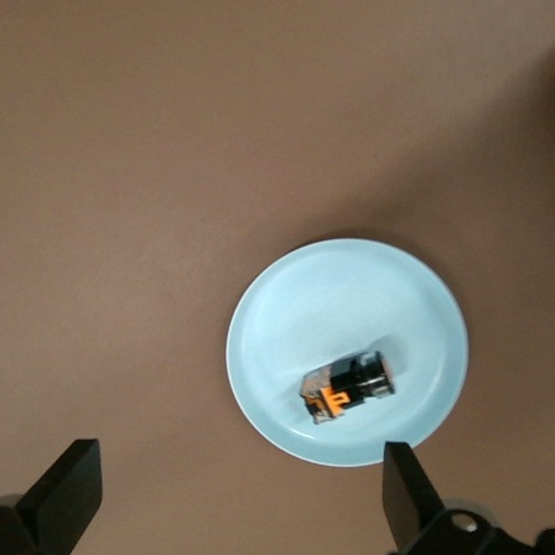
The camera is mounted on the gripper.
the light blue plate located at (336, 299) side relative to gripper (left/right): Right.
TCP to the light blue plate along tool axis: 21.8 centimeters.
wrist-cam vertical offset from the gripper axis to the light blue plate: Up by 3.3 centimeters.
